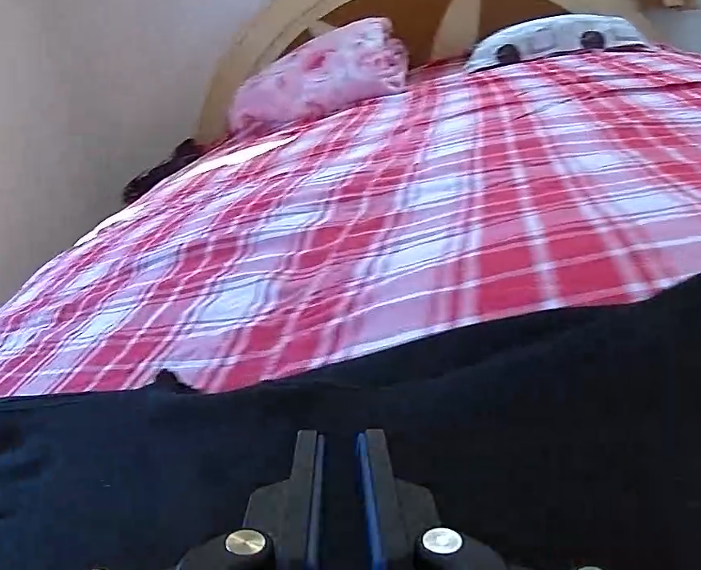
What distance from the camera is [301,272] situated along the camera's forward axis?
0.350 metres

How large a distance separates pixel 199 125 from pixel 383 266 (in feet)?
5.665

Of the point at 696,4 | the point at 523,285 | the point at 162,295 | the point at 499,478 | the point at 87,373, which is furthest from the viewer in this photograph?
the point at 696,4

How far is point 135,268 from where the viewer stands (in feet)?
1.605

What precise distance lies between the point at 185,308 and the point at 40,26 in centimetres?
227.4

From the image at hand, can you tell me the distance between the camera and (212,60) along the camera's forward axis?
1.723 m

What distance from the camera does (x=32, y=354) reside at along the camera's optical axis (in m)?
0.377

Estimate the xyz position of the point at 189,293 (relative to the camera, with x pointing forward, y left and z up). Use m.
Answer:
(0.380, 0.128, -0.006)

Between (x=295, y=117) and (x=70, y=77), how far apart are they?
129.6 cm

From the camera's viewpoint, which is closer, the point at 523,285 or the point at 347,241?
the point at 523,285

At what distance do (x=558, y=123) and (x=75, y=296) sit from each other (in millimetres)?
576

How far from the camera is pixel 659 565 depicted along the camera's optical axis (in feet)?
0.323

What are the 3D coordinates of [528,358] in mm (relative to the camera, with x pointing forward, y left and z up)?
(169, -65, -26)

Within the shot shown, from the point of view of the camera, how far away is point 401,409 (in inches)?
6.86

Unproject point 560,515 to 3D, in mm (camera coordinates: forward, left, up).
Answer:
(119, -60, -64)

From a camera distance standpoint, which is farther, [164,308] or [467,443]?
[164,308]

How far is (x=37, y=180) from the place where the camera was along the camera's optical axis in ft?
5.576

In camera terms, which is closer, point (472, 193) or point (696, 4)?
point (472, 193)

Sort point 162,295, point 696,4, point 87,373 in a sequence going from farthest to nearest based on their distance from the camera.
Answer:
point 696,4 → point 162,295 → point 87,373

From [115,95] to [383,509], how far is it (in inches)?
85.11

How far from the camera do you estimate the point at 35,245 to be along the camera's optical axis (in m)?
1.638

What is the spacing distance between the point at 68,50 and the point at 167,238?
6.088ft

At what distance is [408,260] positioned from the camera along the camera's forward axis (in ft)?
1.001
